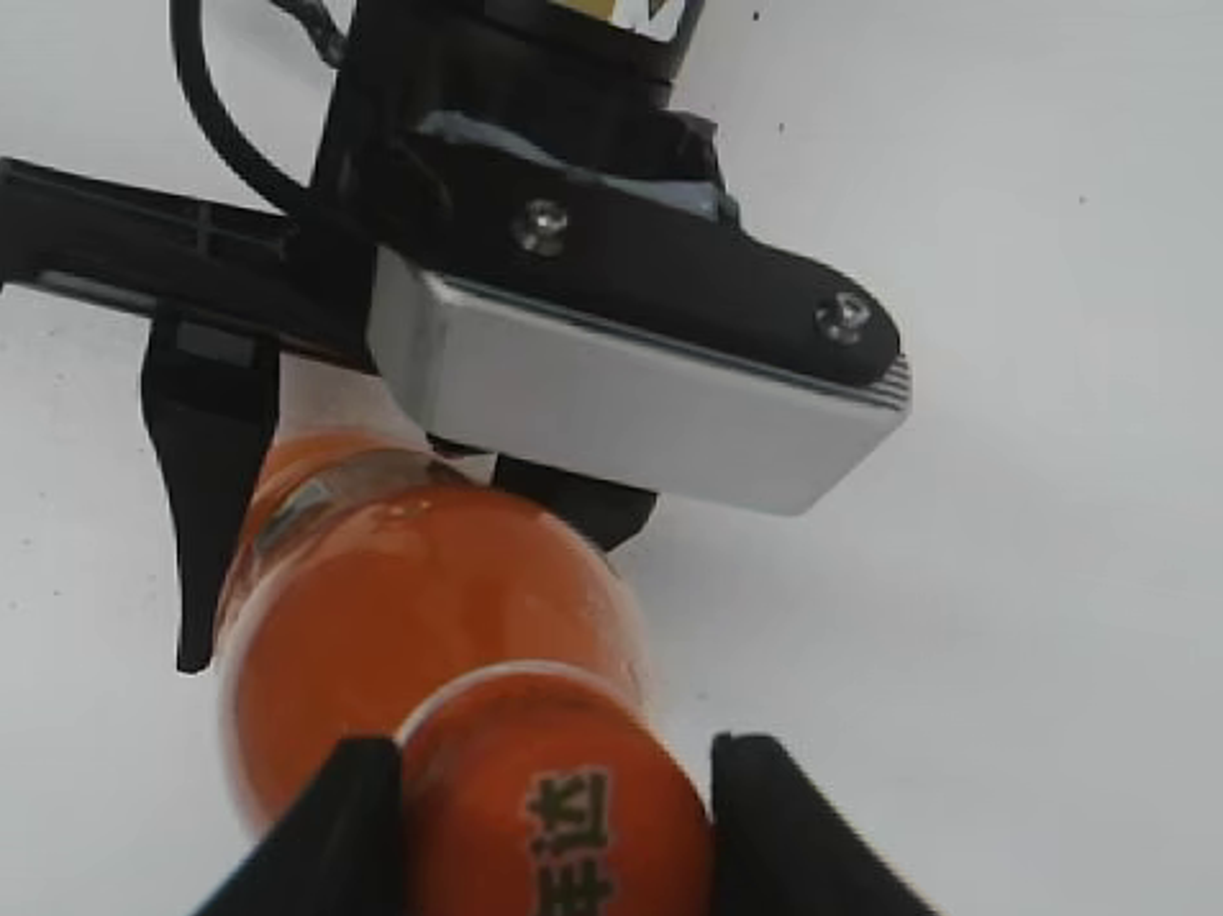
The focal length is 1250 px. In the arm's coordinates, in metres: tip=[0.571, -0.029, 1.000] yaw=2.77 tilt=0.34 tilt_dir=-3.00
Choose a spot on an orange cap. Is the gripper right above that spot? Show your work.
Orange cap: at (555, 878)
Where the gripper would land: (560, 835)
Gap right in the image ≈ -0.004 m
Gap up in the image ≈ 0.003 m
Image right, in the arm's axes = (cos(yaw), sin(yaw)) = (cos(2.77), sin(2.77)) = (-0.932, 0.363)
Image up, in the arm's axes = (-sin(yaw), cos(yaw)) = (-0.363, -0.932)
Move = gap right × image right + gap up × image up = -0.004 × (-0.932, 0.363) + 0.003 × (-0.363, -0.932) = (0.003, -0.004) m
Target = tip + move = (0.571, -0.029) + (0.003, -0.004) = (0.574, -0.033) m
Length of the move = √(0.003² + (-0.004)²) = 0.005 m
Lined up (within 0.02 m)? 0.005 < 0.02, so yes
